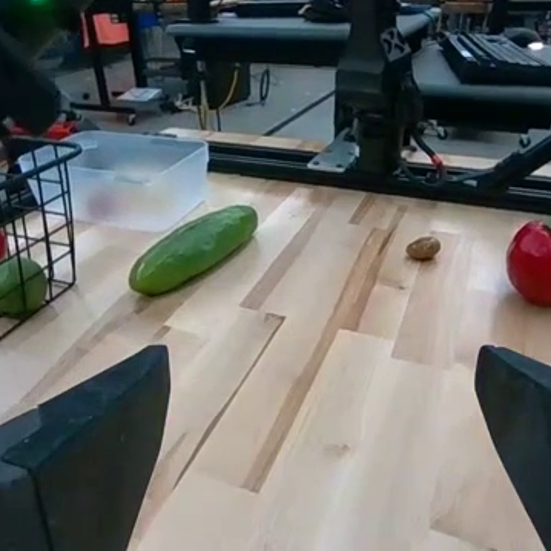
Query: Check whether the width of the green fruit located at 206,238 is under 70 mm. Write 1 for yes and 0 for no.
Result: 1
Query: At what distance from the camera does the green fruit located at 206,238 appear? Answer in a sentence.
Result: The camera sees the green fruit located at 206,238 at a depth of 449 mm.
